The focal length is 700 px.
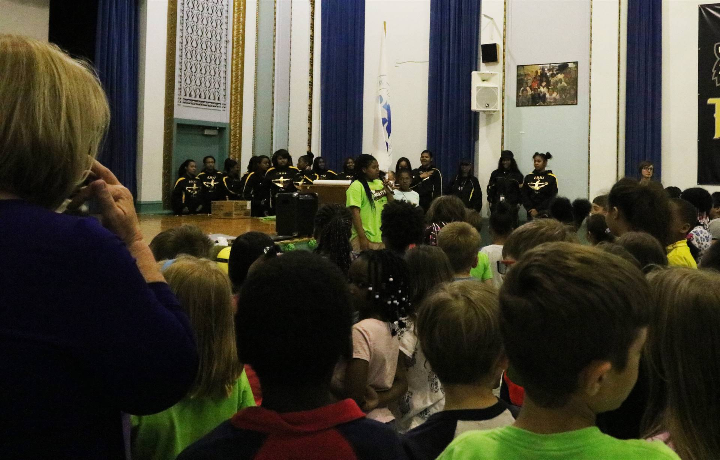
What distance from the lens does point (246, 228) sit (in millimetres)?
8969

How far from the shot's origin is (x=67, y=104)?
1.11m

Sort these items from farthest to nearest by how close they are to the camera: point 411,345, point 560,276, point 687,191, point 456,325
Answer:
point 687,191 → point 411,345 → point 456,325 → point 560,276

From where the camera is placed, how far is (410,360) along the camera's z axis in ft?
7.63

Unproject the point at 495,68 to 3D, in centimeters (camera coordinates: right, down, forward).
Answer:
(227, -270, 1171)

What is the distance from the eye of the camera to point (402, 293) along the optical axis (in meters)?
2.42

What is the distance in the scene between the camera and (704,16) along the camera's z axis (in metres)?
10.3

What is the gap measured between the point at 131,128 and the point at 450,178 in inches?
210

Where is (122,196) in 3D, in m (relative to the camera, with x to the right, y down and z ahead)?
(-0.43, -0.06, 1.27)

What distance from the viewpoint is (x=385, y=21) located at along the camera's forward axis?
11961 millimetres

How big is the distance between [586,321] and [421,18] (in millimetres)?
12110

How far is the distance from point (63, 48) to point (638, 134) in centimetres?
888

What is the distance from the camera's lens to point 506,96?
465 inches

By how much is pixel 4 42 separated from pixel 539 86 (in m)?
11.2

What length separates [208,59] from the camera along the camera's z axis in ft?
40.9

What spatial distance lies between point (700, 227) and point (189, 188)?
8.83m

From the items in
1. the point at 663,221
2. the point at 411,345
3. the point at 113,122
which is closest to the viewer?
the point at 411,345

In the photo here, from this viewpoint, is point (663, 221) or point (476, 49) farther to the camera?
point (476, 49)

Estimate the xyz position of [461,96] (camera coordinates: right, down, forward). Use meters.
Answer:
(1.74, -2.29, 11.96)

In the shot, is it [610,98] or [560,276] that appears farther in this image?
[610,98]

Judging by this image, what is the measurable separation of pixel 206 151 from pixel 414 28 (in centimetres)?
440

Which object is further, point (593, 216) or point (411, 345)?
point (593, 216)

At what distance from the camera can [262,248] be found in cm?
303
